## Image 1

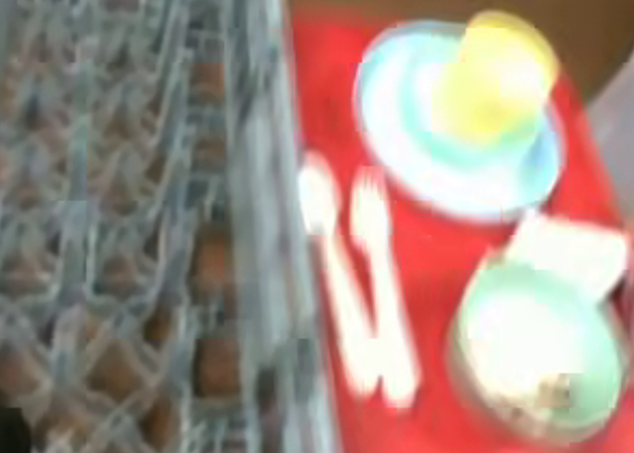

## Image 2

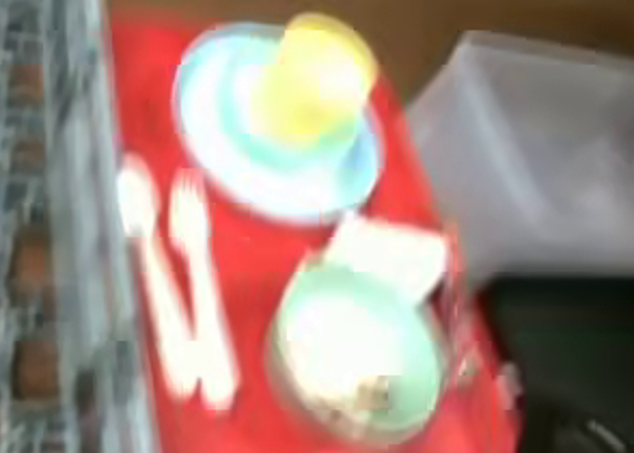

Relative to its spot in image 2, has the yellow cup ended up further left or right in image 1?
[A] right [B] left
A

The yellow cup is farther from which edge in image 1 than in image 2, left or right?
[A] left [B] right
A

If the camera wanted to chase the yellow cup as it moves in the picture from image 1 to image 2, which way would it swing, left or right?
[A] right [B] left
B

